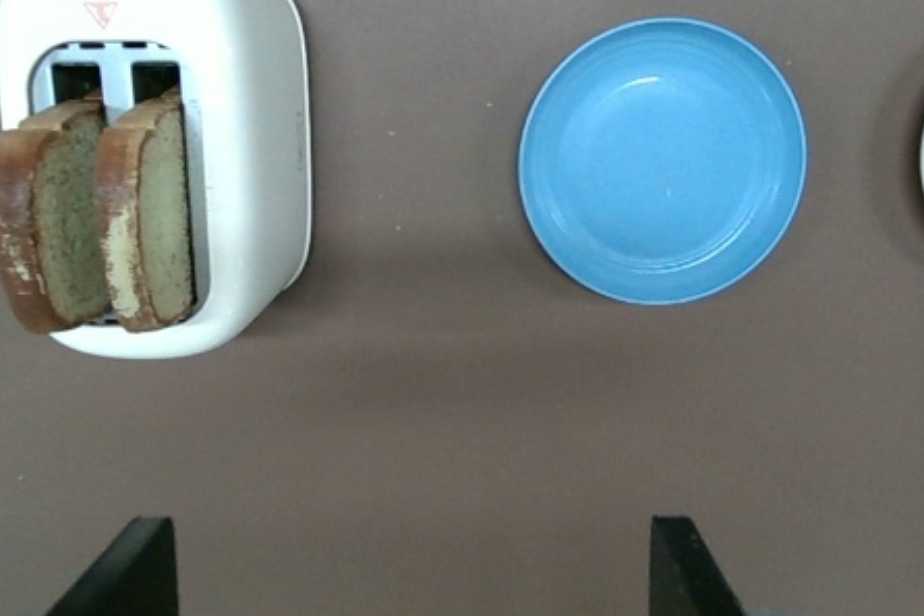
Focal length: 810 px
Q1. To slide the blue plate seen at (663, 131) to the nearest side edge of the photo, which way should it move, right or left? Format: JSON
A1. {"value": "right"}

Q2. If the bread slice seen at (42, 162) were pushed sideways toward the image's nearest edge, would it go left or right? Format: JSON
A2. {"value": "left"}

